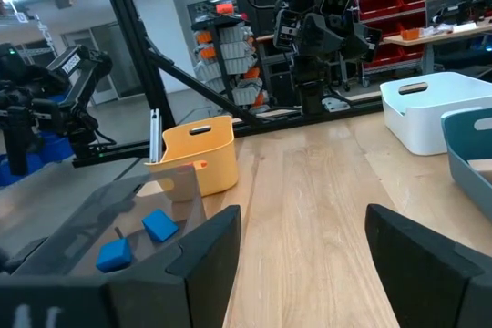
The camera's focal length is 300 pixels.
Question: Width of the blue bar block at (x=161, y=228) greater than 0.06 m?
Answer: Nope

